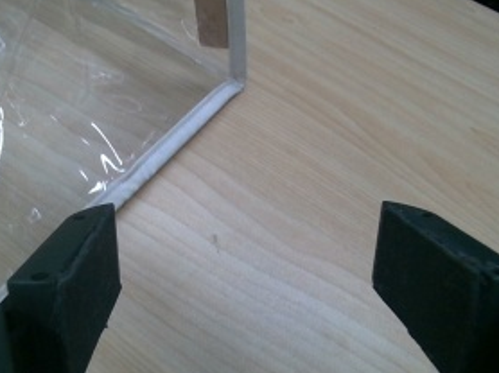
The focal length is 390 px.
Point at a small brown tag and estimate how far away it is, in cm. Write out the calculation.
Position in the image: (210, 20)
Opposite edges: (196, 21), (227, 21)
Size in the image = 227 - 196 = 31 px
True size ≈ 1.8 cm
Distance = focal length × true size / size in the image = 390 × 1.8 / 31 = 22.6 cm
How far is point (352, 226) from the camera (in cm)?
21.2
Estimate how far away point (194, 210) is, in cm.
20.0
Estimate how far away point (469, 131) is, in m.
0.272
